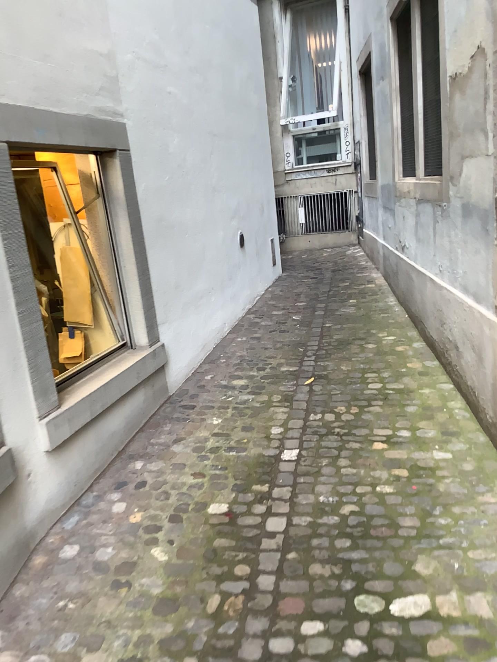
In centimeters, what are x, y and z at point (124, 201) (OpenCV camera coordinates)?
(-72, -71, 322)

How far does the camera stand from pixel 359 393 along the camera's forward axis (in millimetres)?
3342

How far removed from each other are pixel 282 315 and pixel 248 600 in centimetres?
317

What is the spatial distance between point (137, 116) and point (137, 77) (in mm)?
245

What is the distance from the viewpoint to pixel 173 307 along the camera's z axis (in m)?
3.70

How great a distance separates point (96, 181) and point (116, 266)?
1.67ft

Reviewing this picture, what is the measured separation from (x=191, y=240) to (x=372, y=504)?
7.93ft

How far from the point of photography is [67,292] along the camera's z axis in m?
3.00

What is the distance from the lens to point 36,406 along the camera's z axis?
2338mm

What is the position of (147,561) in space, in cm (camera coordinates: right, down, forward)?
(-39, 93, 217)

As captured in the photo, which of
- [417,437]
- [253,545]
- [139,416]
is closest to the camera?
[253,545]

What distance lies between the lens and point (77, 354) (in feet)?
9.73

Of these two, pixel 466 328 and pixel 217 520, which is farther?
pixel 466 328

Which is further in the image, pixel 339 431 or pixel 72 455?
pixel 339 431

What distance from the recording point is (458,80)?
2617 mm

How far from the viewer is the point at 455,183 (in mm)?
2854

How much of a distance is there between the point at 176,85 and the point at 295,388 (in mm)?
2293

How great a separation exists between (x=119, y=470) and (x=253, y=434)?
73cm

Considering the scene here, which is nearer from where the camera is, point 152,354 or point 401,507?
point 401,507

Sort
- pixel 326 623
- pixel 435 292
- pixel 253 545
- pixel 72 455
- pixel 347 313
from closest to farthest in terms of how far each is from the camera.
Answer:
pixel 326 623 → pixel 253 545 → pixel 72 455 → pixel 435 292 → pixel 347 313

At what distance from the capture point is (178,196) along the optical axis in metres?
3.86

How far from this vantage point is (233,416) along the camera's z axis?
3238 mm

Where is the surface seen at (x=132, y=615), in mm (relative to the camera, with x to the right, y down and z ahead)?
(-402, 1019, 1923)
